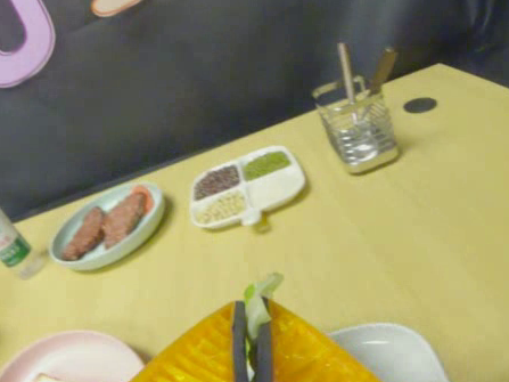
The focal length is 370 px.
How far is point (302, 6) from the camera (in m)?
0.706
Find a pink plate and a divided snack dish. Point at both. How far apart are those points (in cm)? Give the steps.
Pink plate: pixel (89, 358), depth ≈ 28.4 cm
Divided snack dish: pixel (230, 196), depth ≈ 49.9 cm
Gap across the image ≈ 20.5 cm
Depth gap = 49.9 − 28.4 = 21.5 cm
Total distance = √(gap across the image² + depth gap²) = √(20.5² + 21.5²) = 29.7 cm
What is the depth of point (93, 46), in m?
0.700
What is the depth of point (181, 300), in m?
0.362
